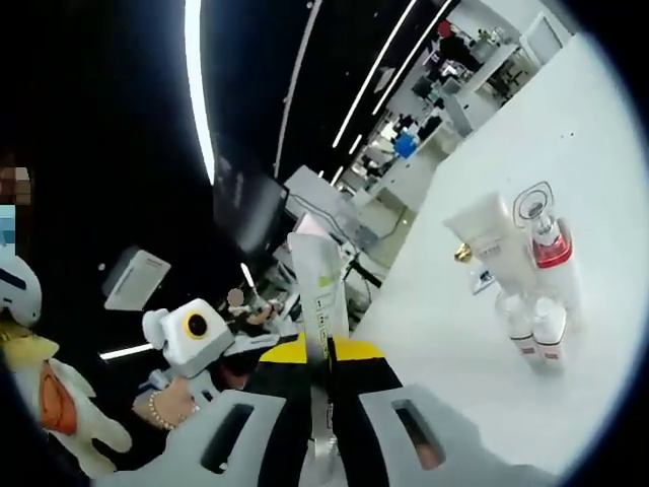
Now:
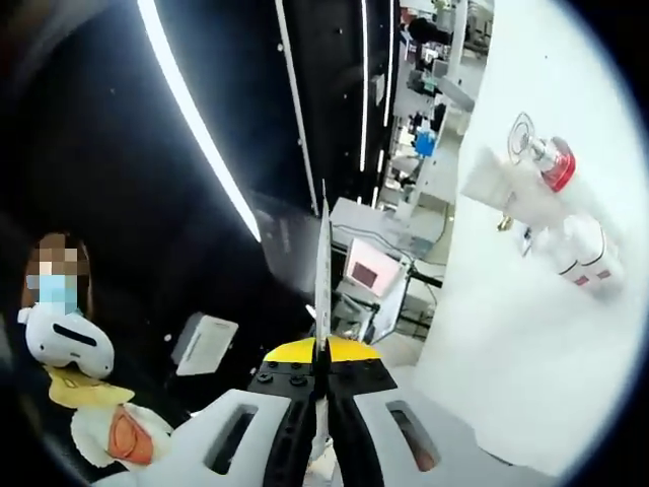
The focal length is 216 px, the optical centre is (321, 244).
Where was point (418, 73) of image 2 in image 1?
[428, 81]
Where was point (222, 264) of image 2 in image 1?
[169, 200]
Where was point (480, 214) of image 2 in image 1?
[439, 235]
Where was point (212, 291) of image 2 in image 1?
[153, 226]
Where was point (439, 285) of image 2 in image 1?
[378, 285]
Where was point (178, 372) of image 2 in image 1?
[107, 305]
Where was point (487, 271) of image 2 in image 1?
[430, 291]
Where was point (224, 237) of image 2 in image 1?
[179, 173]
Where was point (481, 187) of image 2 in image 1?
[468, 226]
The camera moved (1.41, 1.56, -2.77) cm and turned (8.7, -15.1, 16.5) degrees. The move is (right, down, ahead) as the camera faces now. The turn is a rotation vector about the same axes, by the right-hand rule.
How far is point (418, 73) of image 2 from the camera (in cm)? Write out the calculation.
In image 1: (428, 81)
Lens distortion: too large to triangulate
Depth ≈ 321.6 cm
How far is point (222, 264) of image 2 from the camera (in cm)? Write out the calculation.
In image 1: (169, 200)
Lens distortion: too large to triangulate
Depth ≈ 269.0 cm
